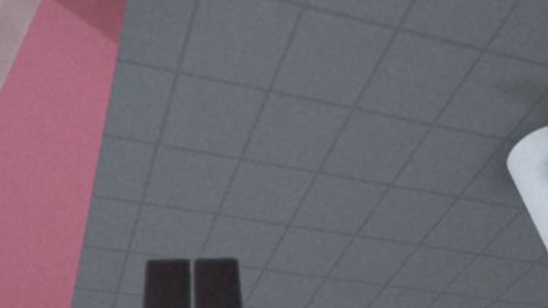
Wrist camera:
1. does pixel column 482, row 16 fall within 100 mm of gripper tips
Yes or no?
No
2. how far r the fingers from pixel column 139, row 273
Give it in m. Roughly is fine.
I'd put it at 0.31 m.
